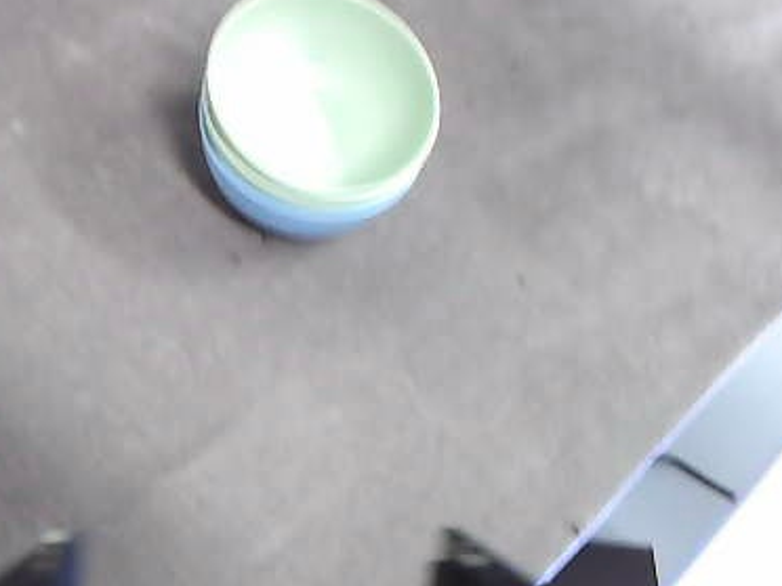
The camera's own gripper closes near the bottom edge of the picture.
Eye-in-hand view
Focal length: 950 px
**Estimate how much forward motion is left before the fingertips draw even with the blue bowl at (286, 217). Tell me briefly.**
0.441 meters more.

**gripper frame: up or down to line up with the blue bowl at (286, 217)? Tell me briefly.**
Shift down.

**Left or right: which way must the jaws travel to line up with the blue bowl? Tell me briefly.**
Right for the blue bowl.

